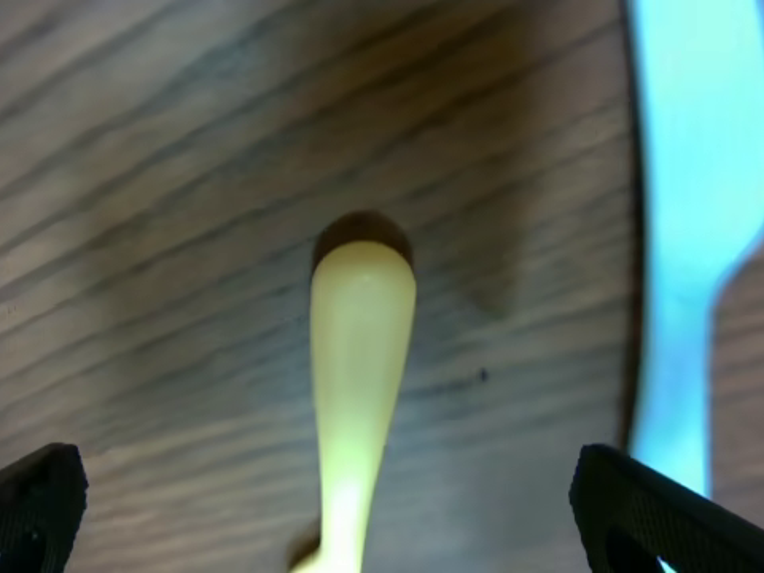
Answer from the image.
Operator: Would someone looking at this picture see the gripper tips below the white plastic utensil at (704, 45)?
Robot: yes
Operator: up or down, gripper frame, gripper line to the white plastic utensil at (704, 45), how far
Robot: 7.2 cm up
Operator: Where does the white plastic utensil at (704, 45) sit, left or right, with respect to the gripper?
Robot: right
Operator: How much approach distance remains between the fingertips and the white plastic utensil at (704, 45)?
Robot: approx. 2.7 cm
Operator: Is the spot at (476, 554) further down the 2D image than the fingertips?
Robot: yes
